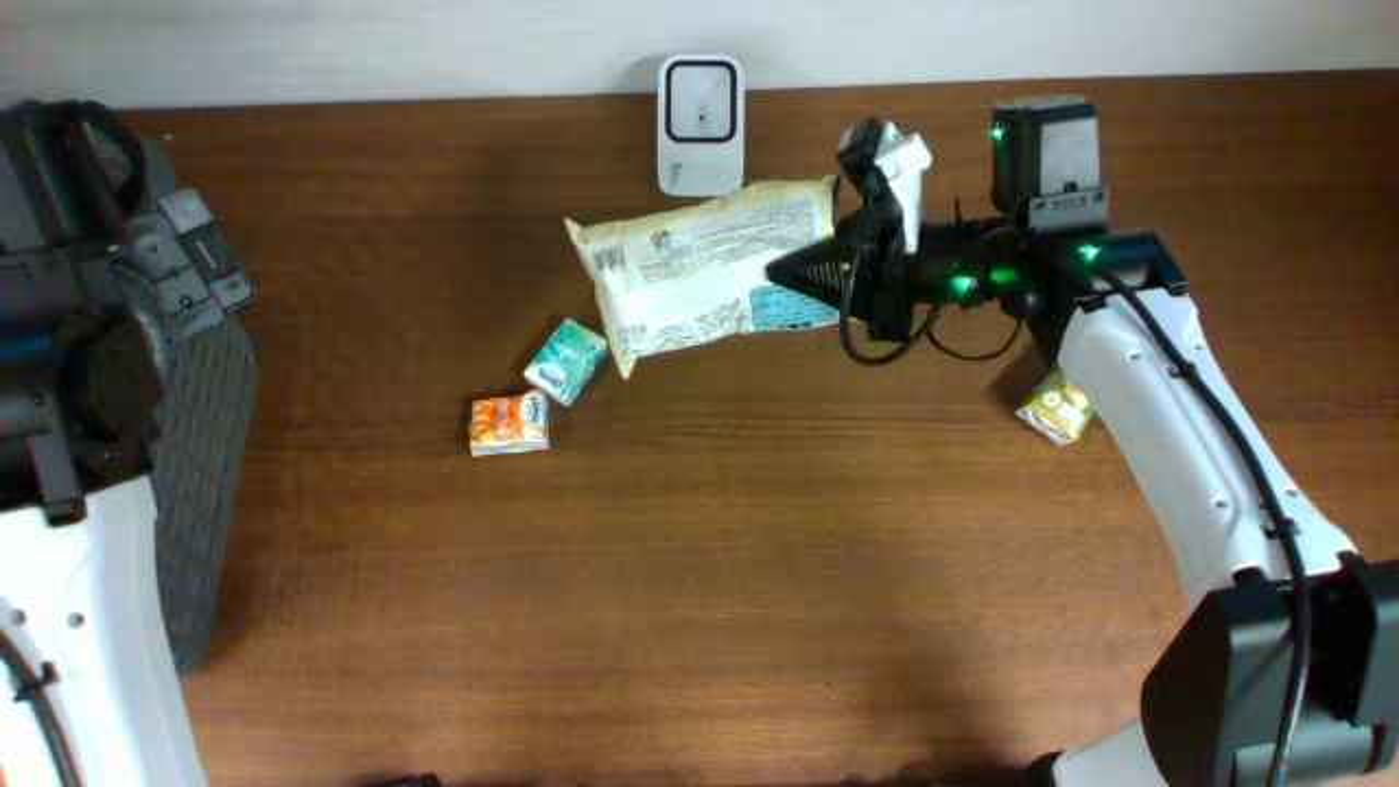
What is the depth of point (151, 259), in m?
0.51
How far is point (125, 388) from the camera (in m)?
0.38
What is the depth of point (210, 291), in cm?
52.7
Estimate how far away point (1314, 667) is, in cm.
46.8
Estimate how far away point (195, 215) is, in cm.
53.8
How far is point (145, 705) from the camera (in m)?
0.37
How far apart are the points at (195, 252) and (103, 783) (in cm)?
28.7
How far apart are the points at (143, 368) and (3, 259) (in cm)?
6.3
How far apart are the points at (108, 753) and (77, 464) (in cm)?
10.5
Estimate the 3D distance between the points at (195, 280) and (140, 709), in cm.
24.1
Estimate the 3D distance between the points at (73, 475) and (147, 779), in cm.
11.5
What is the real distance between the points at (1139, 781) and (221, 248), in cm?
59.6
